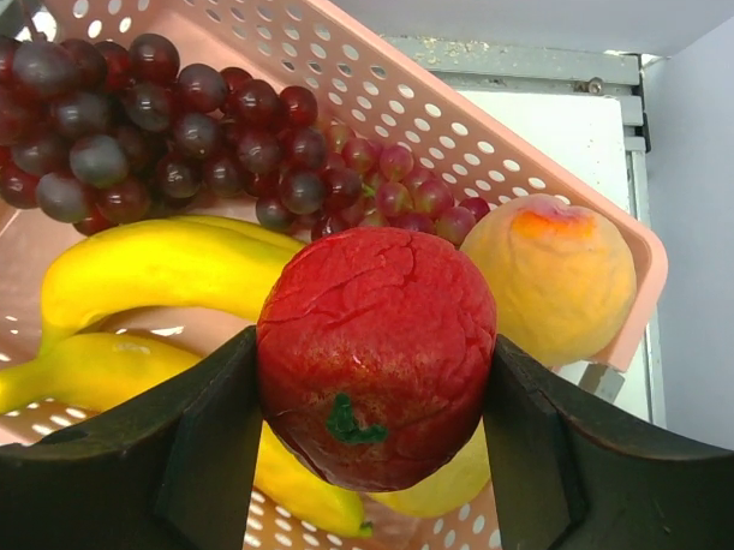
Query: Which is at a greater distance from the camera, pixel (82, 288) or pixel (596, 72)?
Result: Pixel (596, 72).
Query: camera to the point at (377, 304) distance pls
Write numbers in words.
Result: One hundred sixteen millimetres.
Query: Who is nearer to the camera, pixel (263, 45) or pixel (260, 139)?
Result: Pixel (260, 139).
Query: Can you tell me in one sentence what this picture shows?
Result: A black gripper holds a round, wrinkled red fruit-like object above a pink perforated basket containing bananas, grapes, a peach and another yellow item.
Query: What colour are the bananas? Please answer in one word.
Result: Yellow
Query: Camera distance of pixel (103, 145)? Write numbers in words.
Result: One hundred ninety-nine millimetres.
